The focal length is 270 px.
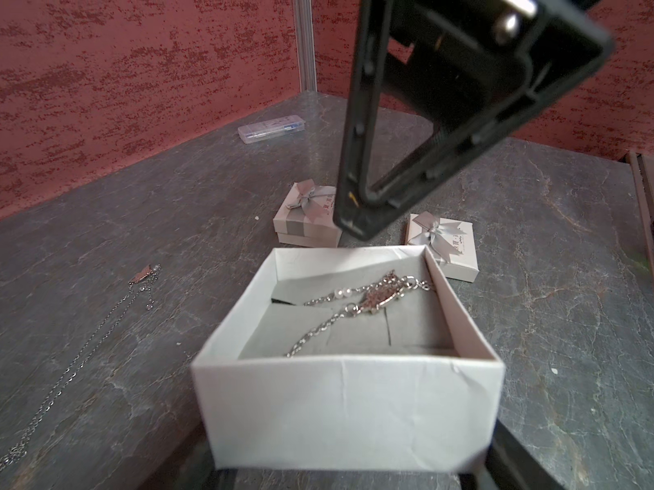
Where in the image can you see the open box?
[348,406]

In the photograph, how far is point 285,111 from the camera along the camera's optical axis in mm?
651

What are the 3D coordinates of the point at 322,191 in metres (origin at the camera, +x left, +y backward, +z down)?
(0.004, -0.342, -0.062)

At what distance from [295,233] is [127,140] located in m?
0.39

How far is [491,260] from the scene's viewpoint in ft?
0.99

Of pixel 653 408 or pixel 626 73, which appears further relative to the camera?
pixel 626 73

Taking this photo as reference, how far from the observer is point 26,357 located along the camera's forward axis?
0.25m

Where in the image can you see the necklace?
[375,297]

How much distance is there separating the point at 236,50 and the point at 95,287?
20.33 inches

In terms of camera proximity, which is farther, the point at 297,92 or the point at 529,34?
the point at 297,92

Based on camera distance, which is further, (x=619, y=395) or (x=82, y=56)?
(x=82, y=56)

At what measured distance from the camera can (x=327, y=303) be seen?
109 millimetres

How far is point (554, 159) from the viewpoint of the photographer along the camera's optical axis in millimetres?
452

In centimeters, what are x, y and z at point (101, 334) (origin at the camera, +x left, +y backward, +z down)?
(20.3, -26.5, 7.5)

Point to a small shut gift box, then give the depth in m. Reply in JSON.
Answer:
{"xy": [307, 215], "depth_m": 0.313}

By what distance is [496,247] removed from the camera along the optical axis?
31.6 centimetres

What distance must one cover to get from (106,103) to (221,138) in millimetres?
171

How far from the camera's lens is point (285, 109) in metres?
0.66

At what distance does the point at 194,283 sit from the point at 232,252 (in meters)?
0.05

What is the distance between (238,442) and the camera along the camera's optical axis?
65 mm
